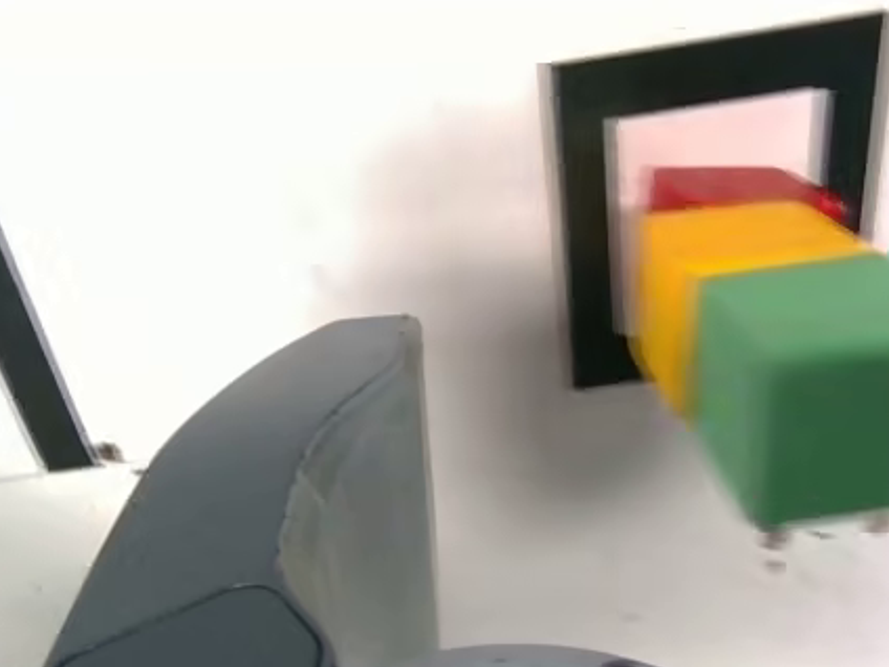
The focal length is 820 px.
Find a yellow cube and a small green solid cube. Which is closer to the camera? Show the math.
Yellow cube: pixel (690, 246), depth: about 19.6 cm
Small green solid cube: pixel (843, 372), depth: about 15.5 cm
Comparison: 15.5 < 19.6
Closer to the camera: small green solid cube
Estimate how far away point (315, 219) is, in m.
0.25
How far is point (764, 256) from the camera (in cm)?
18.4
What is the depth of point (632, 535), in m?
0.31
